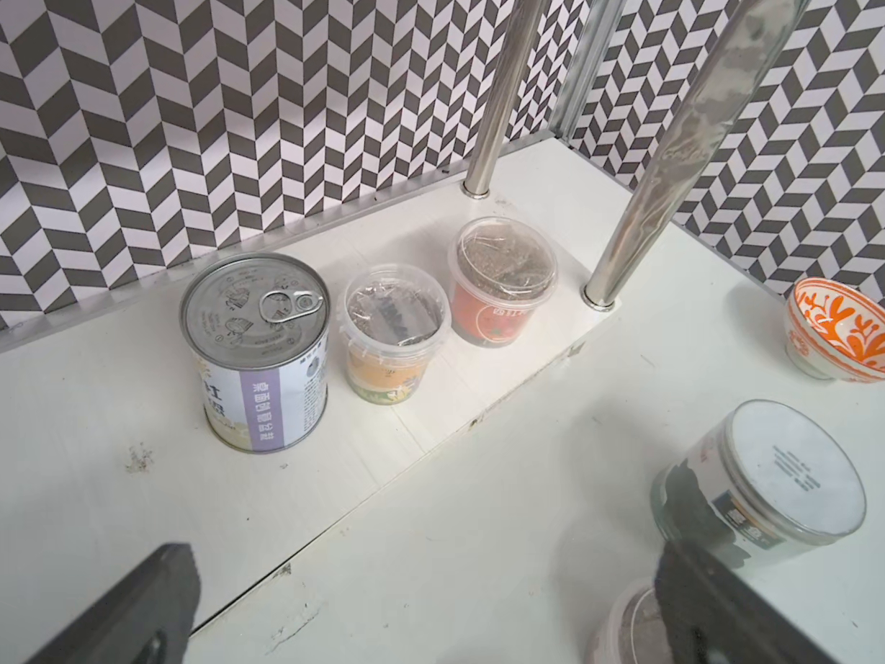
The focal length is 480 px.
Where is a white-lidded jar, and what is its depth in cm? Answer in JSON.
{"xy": [394, 306], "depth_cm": 29.2}
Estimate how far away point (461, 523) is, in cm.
34.2
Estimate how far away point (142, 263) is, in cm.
42.8
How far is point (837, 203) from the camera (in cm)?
56.2
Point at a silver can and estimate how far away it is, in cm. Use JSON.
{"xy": [255, 306], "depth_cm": 25.1}
